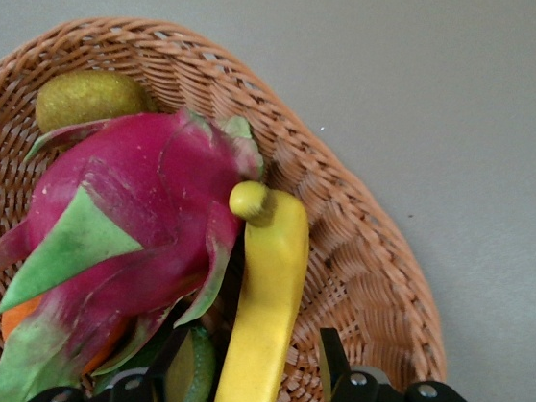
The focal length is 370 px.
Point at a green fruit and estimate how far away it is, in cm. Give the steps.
Pixel: (78, 97)
Endpoints: (35, 106), (140, 86)
Size in the image = sqrt((140 - 35)^2 + (106 - 86)^2) = 107 px
Actual size ≈ 5.9 cm
Depth = focal length * actual size / size in the image = 370 * 5.9 / 107 = 20.4 cm
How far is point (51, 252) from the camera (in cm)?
13.9
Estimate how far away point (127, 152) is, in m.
0.165
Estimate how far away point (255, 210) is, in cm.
15.3
